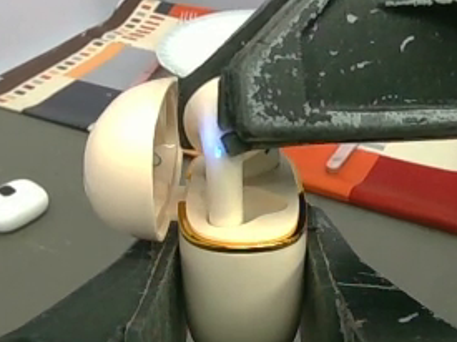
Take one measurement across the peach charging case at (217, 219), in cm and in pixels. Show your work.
True size ≈ 5.1 cm
Endpoints: (122, 93), (296, 324)
Apparent size = √((296 - 122)² + (324 - 93)²) = 289 px
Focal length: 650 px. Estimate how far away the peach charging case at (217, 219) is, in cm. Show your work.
Distance from the camera = focal length × true size / apparent size = 650 × 5.1 / 289 = 11.5 cm
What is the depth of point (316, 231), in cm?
12.5
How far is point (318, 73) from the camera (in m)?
0.108
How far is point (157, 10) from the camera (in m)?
0.915
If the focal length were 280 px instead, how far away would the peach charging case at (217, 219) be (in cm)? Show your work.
Distance from the camera = focal length × true size / apparent size = 280 × 5.1 / 289 = 4.9 cm
